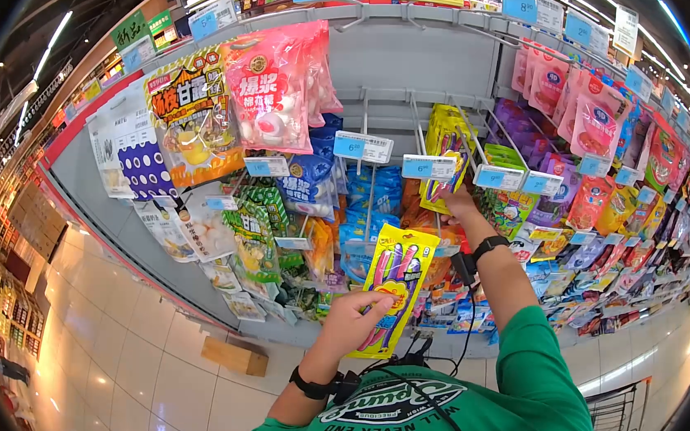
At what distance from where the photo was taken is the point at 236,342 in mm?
1469

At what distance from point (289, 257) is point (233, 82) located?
485mm

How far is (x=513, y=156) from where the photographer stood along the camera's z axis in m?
0.458

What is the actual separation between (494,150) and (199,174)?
0.630 meters

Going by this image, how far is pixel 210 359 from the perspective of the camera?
1287 mm

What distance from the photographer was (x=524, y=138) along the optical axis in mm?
514

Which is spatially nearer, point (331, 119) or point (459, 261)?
point (459, 261)

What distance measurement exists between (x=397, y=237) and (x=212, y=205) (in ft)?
1.336

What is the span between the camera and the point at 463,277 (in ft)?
1.467

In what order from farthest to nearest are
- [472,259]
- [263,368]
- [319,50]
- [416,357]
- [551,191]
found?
[263,368] > [416,357] > [472,259] > [319,50] > [551,191]

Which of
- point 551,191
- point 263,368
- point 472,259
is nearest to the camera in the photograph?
point 551,191

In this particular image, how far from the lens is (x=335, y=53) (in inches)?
23.16

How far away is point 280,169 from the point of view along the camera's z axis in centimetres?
41.3

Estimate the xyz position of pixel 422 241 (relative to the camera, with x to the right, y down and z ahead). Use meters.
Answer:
(0.120, 0.040, 0.376)

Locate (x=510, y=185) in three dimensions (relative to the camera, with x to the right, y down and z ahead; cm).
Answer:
(27.3, -5.1, 35.1)

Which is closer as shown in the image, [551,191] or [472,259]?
[551,191]

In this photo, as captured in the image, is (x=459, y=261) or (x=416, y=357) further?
(x=416, y=357)

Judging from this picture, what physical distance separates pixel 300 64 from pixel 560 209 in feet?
1.934

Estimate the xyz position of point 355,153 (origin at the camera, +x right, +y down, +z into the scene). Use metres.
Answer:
(0.016, -0.092, 0.366)

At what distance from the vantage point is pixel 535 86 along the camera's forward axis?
15.74 inches

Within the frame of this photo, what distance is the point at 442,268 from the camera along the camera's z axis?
2.257ft

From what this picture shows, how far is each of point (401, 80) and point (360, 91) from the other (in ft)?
0.394

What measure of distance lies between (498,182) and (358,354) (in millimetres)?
377
